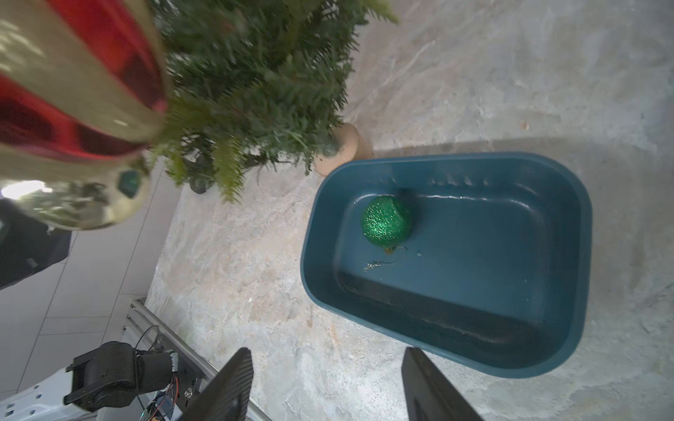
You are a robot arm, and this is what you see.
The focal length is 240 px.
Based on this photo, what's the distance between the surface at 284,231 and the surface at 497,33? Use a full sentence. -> The surface at 497,33 lies at a distance from the surface at 284,231 of about 395 mm.
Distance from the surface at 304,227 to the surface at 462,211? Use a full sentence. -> Measured point to point, the surface at 462,211 and the surface at 304,227 are 231 mm apart.
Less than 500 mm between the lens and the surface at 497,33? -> Yes
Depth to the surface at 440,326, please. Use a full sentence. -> From the lens, the surface at 440,326 is about 249 mm away.
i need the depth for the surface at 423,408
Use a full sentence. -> Looking through the camera, the surface at 423,408 is about 76 mm away.
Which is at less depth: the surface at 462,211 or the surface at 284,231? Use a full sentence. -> Between the surface at 284,231 and the surface at 462,211, the nearer to the camera turns out to be the surface at 462,211.
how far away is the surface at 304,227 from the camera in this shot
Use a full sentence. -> From where the picture was taken, the surface at 304,227 is about 394 mm away.
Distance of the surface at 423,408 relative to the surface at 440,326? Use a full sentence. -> The 3D distance between the surface at 440,326 and the surface at 423,408 comes to 199 mm.
